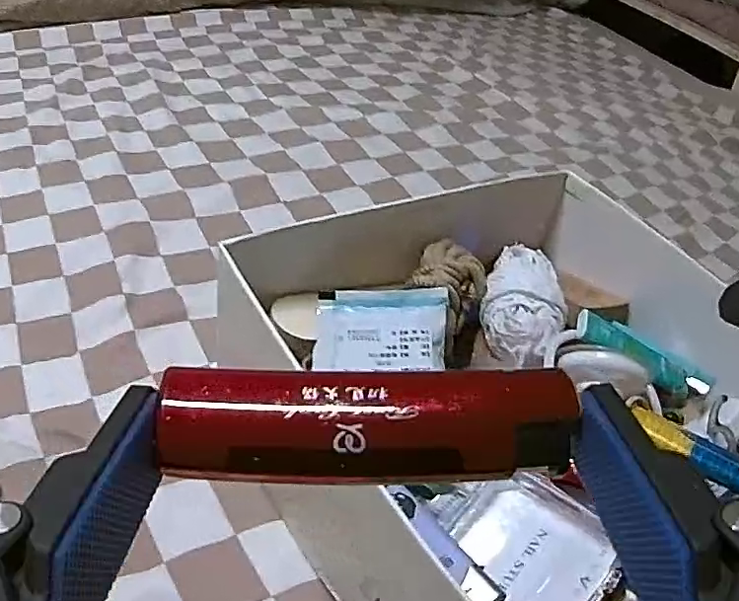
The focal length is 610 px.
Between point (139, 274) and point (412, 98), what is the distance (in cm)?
44.1

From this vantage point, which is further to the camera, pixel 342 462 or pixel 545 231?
pixel 545 231

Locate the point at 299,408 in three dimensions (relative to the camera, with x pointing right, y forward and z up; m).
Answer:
(-0.012, 0.105, -0.019)

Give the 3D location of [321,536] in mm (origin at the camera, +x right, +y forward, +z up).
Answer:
(-21, 254, -105)

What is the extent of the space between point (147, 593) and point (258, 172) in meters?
0.39

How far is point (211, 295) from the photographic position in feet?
1.34

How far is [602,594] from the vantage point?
0.21m

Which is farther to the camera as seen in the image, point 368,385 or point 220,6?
point 220,6

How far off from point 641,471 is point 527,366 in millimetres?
227

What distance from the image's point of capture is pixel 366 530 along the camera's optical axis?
21.1 cm

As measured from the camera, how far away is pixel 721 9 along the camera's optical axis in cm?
101.3

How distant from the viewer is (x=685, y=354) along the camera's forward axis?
35.7 cm

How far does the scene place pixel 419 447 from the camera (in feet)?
0.34

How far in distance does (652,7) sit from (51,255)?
3.997 feet

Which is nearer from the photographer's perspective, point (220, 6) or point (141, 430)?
point (141, 430)

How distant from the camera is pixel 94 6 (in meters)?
0.73

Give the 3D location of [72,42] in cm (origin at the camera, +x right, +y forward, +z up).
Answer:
(-39.6, 68.2, 33.2)

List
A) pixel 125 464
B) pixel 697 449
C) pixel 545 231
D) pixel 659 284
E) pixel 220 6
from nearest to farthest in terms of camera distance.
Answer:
pixel 125 464 → pixel 697 449 → pixel 659 284 → pixel 545 231 → pixel 220 6

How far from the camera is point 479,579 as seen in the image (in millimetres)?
204

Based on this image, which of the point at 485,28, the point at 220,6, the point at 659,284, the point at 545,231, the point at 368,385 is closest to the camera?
the point at 368,385

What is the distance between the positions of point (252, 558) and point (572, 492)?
6.09 inches

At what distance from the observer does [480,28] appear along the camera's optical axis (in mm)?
984

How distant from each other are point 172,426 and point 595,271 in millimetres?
364
